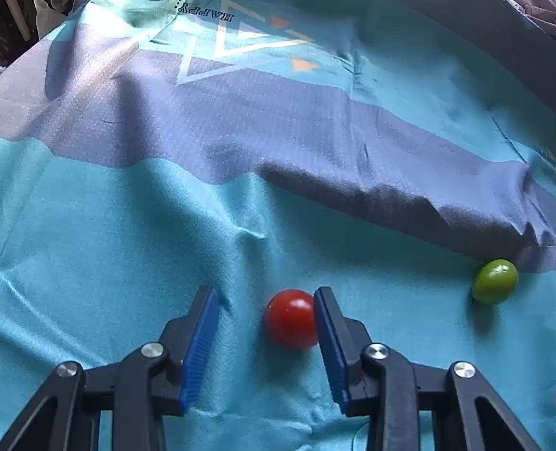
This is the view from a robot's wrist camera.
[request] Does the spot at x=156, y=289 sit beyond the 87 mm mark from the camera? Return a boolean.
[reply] True
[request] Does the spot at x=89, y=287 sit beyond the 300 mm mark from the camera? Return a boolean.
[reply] False
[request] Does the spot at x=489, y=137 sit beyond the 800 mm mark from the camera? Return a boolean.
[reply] False
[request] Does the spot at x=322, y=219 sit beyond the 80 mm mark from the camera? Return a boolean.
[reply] True
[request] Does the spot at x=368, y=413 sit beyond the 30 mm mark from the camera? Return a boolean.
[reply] True
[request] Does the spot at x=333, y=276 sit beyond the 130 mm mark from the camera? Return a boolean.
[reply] True
